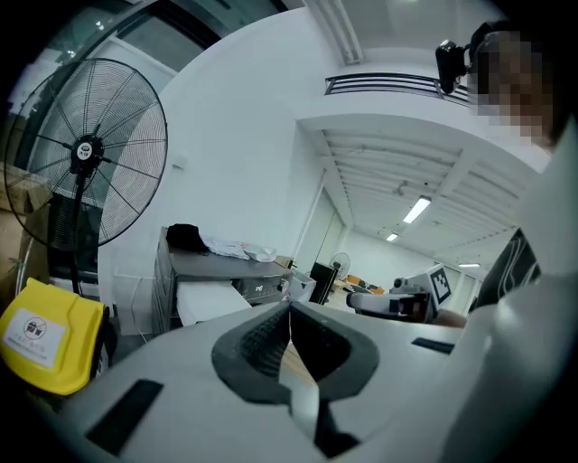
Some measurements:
Camera-to-spot near (209, 300) range (cm)? Answer: 31
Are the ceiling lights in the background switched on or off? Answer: Switched on
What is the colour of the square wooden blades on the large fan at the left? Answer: The fan has a round wire cage, with no square wooden blades visible.
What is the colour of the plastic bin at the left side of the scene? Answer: Yellow
I want to know how far the spot at pixel (334, 217) is from the camera. Report lengths in cm. Answer: 384
Length of the straight line joining the spot near (209, 300) and the spot at pixel (312, 133) (cm)? Answer: 217
